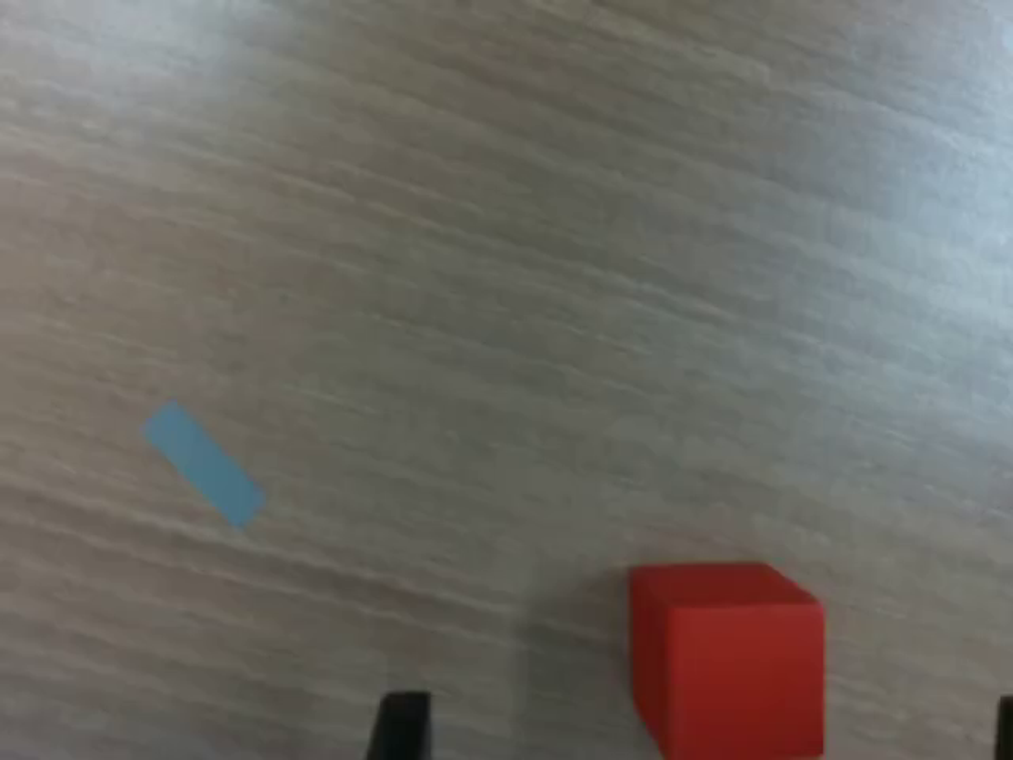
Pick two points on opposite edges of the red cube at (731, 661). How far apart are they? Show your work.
Actual span ≈ 3.3 cm
Opposite edges: (632, 661), (823, 661)
Span in the image = 823 - 632 = 191 px
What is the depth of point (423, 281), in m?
0.165
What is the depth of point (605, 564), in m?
0.174
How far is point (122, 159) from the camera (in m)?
0.158
